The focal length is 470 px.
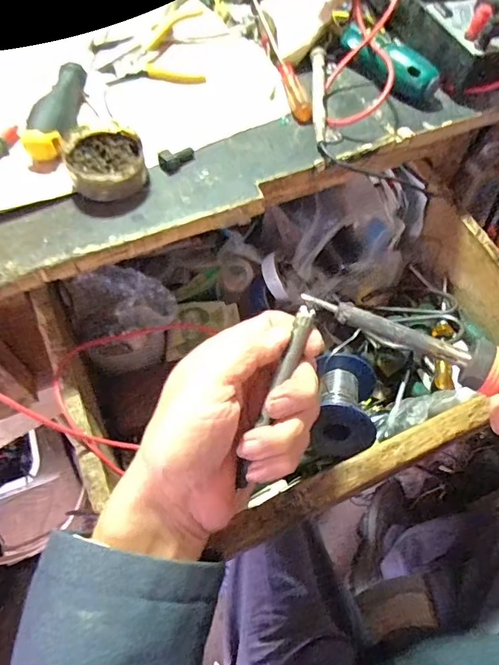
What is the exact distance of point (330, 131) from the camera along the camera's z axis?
36.8 centimetres

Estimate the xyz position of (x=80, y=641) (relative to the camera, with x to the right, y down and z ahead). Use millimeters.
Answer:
(-82, 151, 227)

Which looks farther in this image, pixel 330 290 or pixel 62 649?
pixel 330 290

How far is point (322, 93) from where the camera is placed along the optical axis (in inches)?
14.64

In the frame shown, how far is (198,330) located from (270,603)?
292mm

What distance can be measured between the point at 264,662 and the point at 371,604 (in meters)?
0.153

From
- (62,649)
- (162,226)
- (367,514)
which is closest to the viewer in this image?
(62,649)

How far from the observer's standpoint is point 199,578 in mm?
251

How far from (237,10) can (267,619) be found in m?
0.598

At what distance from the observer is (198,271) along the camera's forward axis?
1.535 ft

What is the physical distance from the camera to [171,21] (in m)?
0.417

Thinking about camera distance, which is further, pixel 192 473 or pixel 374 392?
pixel 374 392

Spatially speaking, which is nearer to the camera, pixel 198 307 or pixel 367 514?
pixel 198 307

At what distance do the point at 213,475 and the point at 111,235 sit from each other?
17.1 cm

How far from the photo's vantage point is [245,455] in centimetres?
25.8

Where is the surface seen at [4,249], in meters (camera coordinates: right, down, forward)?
(-0.162, -0.055, 0.308)

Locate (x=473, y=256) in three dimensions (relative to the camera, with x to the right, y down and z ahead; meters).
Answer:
(0.211, -0.072, 0.438)

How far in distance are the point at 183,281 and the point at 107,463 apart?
0.201 metres

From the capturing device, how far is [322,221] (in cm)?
47.8

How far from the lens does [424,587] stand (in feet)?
1.750

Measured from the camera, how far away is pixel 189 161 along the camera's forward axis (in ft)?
1.149

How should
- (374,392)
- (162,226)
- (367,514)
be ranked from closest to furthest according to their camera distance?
(162,226) → (374,392) → (367,514)

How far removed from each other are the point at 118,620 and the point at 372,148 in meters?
0.351
